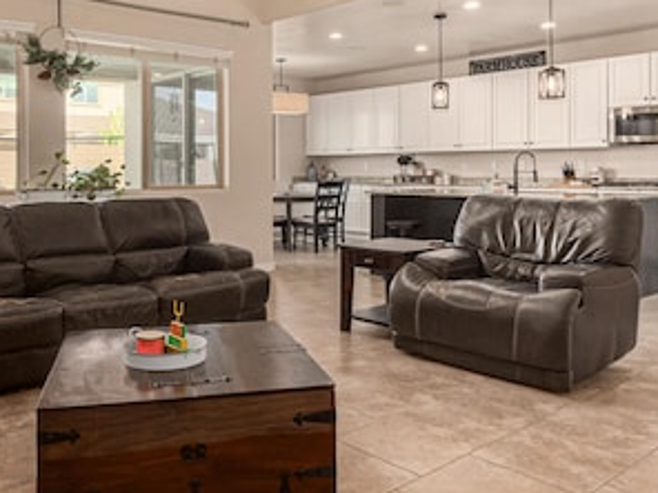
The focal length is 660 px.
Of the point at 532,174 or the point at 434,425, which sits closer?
the point at 434,425

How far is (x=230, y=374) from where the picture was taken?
2248mm

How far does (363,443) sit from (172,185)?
13.4 ft

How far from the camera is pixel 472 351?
3748 millimetres

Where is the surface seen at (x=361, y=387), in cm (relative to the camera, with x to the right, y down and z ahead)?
(14, 69, 346)

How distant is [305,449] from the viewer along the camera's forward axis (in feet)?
7.08

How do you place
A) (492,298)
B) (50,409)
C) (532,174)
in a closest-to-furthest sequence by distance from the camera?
(50,409)
(492,298)
(532,174)

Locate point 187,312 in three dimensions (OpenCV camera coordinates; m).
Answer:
(-0.84, 0.38, 3.89)

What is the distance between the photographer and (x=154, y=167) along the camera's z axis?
6.17 meters

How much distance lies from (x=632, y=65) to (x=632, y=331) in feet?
15.1

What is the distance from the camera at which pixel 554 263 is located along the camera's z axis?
410 centimetres

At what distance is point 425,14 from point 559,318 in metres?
4.23

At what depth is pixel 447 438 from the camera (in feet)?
9.48

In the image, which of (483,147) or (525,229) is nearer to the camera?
(525,229)

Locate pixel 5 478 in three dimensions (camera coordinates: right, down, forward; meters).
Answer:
(-1.17, 0.83, 2.39)

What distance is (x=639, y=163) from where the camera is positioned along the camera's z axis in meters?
7.95

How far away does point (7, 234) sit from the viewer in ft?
12.4

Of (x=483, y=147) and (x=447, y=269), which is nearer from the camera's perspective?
(x=447, y=269)

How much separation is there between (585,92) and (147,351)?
6.98 meters

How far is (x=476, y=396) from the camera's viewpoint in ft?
11.2

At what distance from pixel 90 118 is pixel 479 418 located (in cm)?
423

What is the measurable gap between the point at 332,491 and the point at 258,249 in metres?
4.91

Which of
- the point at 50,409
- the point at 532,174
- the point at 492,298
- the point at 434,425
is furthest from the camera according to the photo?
the point at 532,174
